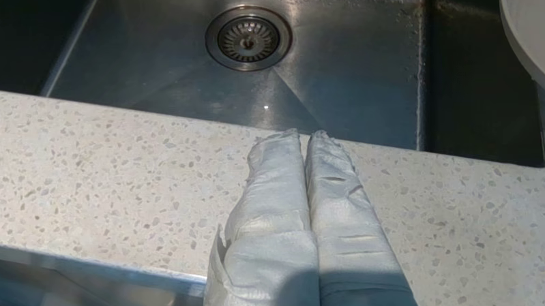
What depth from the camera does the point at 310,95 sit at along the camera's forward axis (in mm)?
558

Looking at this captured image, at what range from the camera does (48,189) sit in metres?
0.251

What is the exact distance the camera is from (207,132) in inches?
10.63

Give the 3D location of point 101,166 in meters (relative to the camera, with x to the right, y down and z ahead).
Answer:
(-0.102, 0.008, 0.259)

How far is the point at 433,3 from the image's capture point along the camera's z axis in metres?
0.606

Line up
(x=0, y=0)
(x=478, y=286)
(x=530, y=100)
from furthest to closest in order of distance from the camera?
(x=0, y=0) > (x=530, y=100) > (x=478, y=286)

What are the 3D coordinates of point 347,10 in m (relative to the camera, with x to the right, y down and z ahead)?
(0.105, -0.199, 0.626)

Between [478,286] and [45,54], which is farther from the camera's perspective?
[45,54]

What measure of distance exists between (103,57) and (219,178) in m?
0.419

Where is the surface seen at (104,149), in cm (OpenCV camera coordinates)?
(-10.2, -0.2, 26.4)

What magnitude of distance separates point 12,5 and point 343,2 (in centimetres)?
42.2

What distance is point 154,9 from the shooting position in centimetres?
63.5

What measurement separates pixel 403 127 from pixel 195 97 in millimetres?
258

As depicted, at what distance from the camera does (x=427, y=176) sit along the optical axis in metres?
0.257

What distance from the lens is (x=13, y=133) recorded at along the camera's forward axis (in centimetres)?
27.0

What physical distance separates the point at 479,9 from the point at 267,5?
29.4 cm

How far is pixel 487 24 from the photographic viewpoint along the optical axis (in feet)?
1.358

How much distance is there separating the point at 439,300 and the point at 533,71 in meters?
0.150

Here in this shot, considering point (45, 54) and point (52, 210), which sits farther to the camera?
point (45, 54)

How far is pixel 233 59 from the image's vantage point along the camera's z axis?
23.13 inches

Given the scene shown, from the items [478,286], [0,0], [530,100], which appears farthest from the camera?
[0,0]

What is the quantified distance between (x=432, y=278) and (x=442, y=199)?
0.155 ft

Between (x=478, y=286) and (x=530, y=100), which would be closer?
(x=478, y=286)
